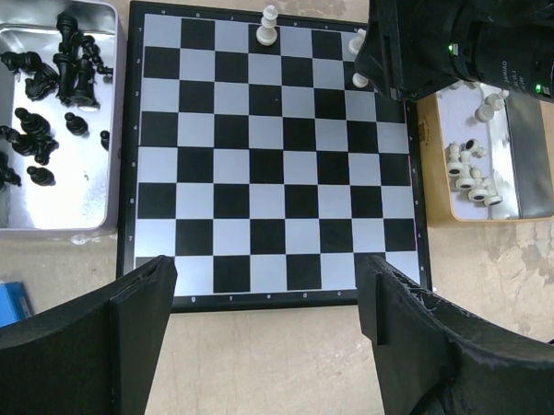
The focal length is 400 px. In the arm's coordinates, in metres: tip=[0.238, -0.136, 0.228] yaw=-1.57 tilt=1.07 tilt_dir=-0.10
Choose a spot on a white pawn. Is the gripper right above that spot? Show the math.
White pawn: at (265, 32)
Where the gripper would land: (238, 279)
Error right in the picture ≈ 0.016 m
Error up in the picture ≈ 0.227 m
Picture right, in the arm's axes = (cos(yaw), sin(yaw)) = (cos(-1.57), sin(-1.57)) = (0.001, -1.000)
Picture up, in the arm's axes = (-sin(yaw), cos(yaw)) = (1.000, 0.001)
Move = error right · picture right + error up · picture up = 0.016 · (0.001, -1.000) + 0.227 · (1.000, 0.001) = (0.227, -0.016) m
New position = tip + move = (0.238, -0.136) + (0.227, -0.016) = (0.465, -0.152) m
Distance to move = √(0.227² + (-0.016)²) = 0.228 m
Lined up (within 0.02 m)? 0.228 ≥ 0.02, so no
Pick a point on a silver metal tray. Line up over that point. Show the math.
Silver metal tray: at (7, 21)
Where the gripper would land: (238, 279)
Error right in the picture ≈ -0.209 m
Error up in the picture ≈ 0.218 m
Picture right, in the arm's axes = (cos(yaw), sin(yaw)) = (cos(-1.57), sin(-1.57)) = (0.001, -1.000)
Picture up, in the arm's axes = (-sin(yaw), cos(yaw)) = (1.000, 0.001)
Move = error right · picture right + error up · picture up = -0.209 · (0.001, -1.000) + 0.218 · (1.000, 0.001) = (0.218, 0.209) m
New position = tip + move = (0.238, -0.136) + (0.218, 0.209) = (0.456, 0.073) m
Distance to move = √(0.218² + 0.209²) = 0.302 m
Lined up to begin with (within 0.02 m)? 0.302 ≥ 0.02, so no
